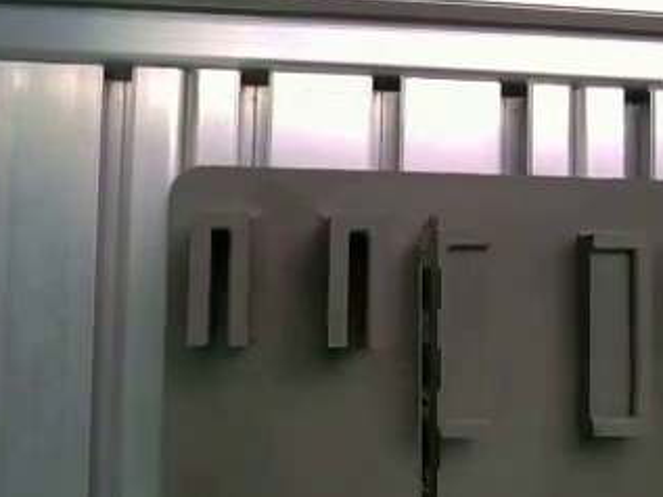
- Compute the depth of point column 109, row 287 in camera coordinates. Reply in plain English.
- The distance from the camera to point column 109, row 287 is 24.1 cm.
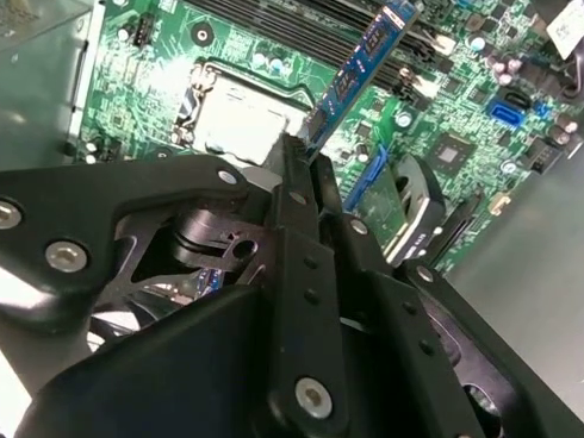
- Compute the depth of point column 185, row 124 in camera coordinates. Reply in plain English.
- The distance from the camera to point column 185, row 124 is 25.7 cm.
